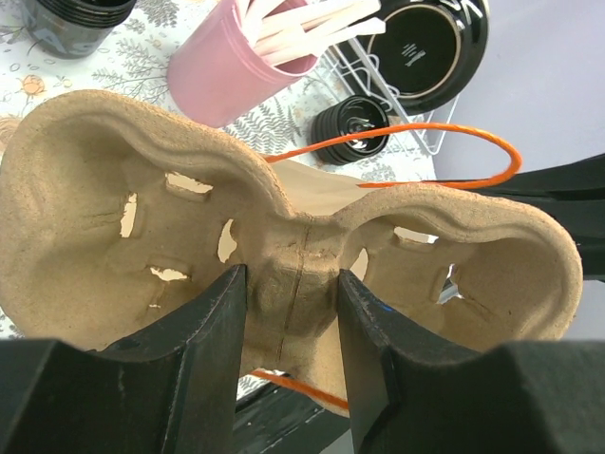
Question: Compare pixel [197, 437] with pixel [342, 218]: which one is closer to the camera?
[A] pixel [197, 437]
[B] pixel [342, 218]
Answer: [A] pixel [197, 437]

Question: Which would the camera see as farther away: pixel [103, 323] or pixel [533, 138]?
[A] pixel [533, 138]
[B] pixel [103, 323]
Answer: [A] pixel [533, 138]

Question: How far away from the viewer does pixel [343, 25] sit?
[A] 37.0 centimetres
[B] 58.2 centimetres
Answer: [A] 37.0 centimetres

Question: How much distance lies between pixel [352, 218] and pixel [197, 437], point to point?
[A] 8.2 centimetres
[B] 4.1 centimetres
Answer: [A] 8.2 centimetres

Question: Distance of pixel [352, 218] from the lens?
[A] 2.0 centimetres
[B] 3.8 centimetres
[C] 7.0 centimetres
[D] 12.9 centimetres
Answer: [D] 12.9 centimetres

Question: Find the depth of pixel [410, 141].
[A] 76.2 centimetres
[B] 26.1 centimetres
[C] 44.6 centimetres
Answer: [A] 76.2 centimetres

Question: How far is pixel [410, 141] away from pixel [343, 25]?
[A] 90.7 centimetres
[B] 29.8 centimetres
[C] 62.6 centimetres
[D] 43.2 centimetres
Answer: [D] 43.2 centimetres

